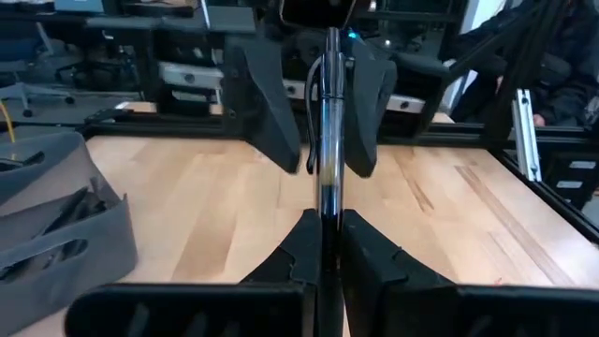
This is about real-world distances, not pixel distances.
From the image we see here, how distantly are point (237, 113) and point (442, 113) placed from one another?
2.083 feet

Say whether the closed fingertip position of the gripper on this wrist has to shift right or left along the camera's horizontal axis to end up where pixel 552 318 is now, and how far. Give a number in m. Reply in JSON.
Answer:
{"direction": "right", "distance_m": 0.020}

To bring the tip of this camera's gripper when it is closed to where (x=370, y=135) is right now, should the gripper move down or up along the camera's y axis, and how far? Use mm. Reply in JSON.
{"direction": "up", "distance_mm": 37}

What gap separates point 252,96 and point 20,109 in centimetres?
365.2

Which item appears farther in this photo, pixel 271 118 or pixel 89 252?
pixel 89 252

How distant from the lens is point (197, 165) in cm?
47.1

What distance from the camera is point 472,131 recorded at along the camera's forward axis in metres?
0.577

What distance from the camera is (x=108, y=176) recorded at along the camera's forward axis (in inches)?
17.07

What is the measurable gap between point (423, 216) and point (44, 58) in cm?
385.6

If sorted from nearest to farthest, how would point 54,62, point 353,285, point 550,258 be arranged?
point 353,285 → point 550,258 → point 54,62

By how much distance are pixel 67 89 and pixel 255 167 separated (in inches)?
141.68

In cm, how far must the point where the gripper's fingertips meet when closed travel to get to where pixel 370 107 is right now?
8.2

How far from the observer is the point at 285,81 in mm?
195

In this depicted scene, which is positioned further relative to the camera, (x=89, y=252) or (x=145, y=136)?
(x=145, y=136)

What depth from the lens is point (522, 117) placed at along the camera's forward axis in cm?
48.9

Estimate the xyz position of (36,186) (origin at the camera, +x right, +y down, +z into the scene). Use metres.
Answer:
(-0.322, 0.018, 0.363)

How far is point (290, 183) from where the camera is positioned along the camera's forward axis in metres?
0.438

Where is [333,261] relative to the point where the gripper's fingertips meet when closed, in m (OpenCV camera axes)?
(0.000, 0.009, -0.014)

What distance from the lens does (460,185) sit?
451mm

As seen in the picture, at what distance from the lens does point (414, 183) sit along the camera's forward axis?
0.450m

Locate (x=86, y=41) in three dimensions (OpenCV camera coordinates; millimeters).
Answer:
(-2147, -1296, 2983)

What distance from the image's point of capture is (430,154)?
53.0cm

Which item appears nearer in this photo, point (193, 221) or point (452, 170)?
point (193, 221)

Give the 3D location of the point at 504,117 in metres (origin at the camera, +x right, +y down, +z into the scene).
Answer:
(0.355, -0.095, 0.526)

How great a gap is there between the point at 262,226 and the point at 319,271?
0.993ft

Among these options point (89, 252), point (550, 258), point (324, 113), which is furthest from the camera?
point (550, 258)

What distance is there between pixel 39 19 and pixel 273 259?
211.2 centimetres
